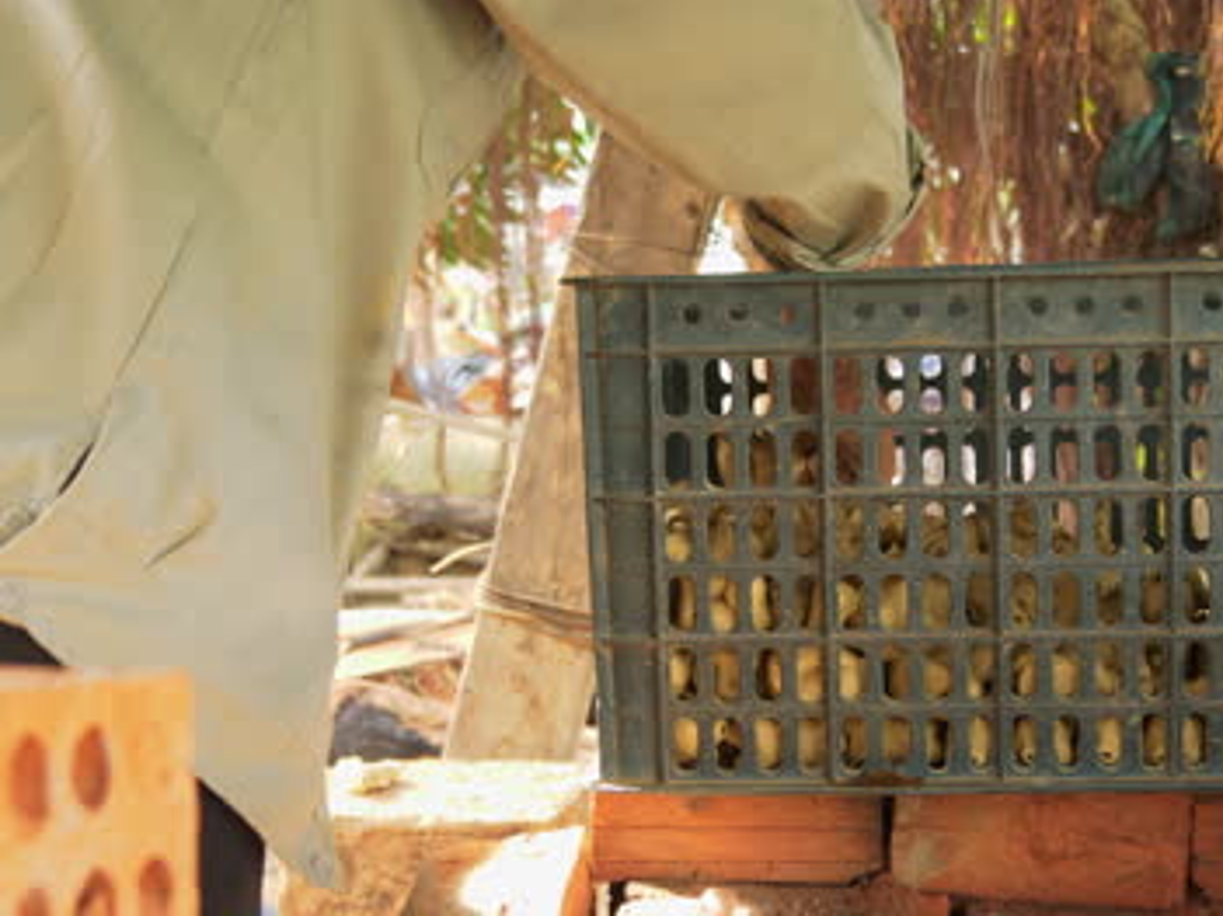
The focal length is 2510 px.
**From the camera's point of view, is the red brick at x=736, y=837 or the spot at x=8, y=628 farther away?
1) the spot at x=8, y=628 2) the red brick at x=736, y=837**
2

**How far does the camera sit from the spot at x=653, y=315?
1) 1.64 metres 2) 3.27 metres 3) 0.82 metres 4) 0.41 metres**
1

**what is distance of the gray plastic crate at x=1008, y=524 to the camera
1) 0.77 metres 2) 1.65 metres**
2

